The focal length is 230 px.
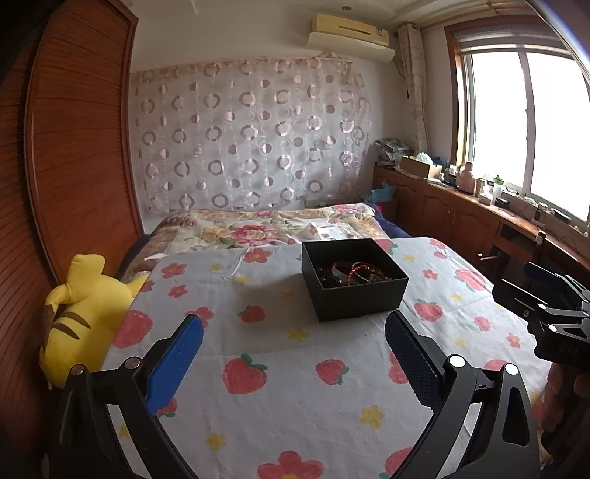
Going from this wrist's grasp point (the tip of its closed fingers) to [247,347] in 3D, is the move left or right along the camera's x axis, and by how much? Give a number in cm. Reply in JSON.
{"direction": "left", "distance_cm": 5.6}

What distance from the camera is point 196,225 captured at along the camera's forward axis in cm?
118.7

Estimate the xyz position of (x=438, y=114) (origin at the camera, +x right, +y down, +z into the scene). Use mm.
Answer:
(1364, -1288, 1537)

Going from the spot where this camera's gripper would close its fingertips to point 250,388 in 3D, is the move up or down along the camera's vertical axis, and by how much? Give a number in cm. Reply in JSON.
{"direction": "down", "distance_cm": 10.8}

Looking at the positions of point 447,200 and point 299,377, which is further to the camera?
point 447,200

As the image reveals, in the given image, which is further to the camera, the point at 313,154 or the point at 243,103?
the point at 313,154

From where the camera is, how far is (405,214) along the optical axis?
1.80m

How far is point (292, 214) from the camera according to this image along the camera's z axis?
1419 millimetres

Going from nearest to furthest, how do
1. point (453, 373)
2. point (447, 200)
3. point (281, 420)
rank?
point (453, 373) < point (281, 420) < point (447, 200)

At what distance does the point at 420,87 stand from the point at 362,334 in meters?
2.38

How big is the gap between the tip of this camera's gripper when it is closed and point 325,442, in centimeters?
14.1

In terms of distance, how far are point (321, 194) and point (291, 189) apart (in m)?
0.31

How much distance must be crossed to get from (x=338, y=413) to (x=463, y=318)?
0.806 ft

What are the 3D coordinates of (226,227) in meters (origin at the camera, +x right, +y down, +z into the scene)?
(-0.386, -0.132, 1.247)

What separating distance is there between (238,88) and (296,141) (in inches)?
29.28

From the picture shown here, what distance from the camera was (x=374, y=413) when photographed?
170mm

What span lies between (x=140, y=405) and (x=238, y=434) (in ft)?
0.55

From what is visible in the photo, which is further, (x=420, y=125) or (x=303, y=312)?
(x=420, y=125)

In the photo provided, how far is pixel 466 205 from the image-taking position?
115.2cm

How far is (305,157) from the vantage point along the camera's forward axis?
2023 mm

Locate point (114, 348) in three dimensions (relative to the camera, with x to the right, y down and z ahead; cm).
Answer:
(-24.7, 13.4, 21.7)

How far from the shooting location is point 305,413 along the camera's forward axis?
6.94 inches

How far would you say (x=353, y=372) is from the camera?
218mm

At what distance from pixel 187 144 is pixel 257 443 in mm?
2147

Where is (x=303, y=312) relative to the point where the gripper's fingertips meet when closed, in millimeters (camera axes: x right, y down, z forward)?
(13, 50, 176)

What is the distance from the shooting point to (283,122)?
1.82 m

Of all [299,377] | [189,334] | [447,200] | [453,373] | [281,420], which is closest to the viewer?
[453,373]
